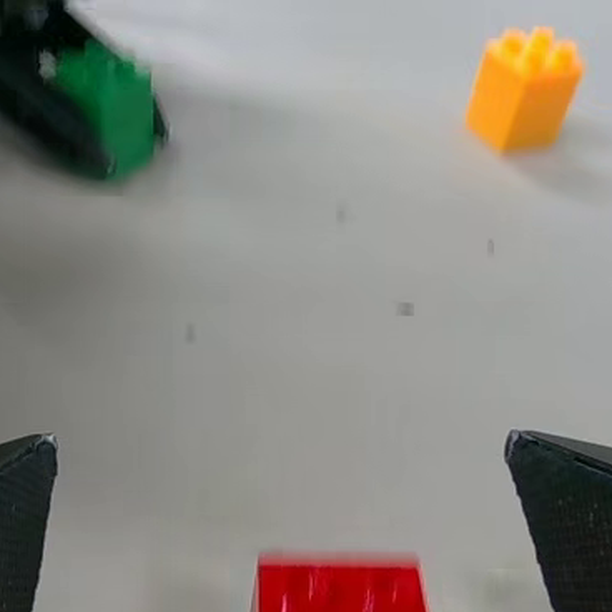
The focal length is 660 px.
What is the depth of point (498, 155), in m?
0.297
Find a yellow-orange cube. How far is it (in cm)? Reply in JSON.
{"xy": [531, 74], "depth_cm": 27.4}
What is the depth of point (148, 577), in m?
0.148
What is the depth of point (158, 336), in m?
0.208
